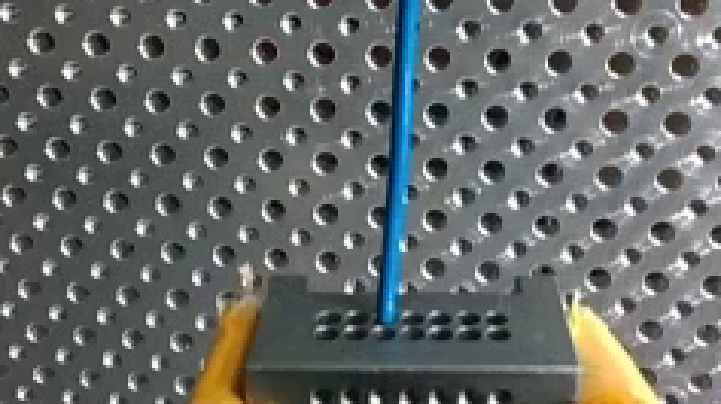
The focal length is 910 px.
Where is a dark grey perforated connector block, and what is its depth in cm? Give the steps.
Pixel: (473, 366)
Edge pixels: (251, 352), (573, 356)
Apparent size = √((573 - 251)² + (356 - 352)²) = 322 px
True size ≈ 3.9 cm
Depth = focal length × true size / apparent size = 910 × 3.9 / 322 = 11.0 cm
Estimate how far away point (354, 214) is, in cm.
33.4
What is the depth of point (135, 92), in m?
0.326
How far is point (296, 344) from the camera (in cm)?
11.2
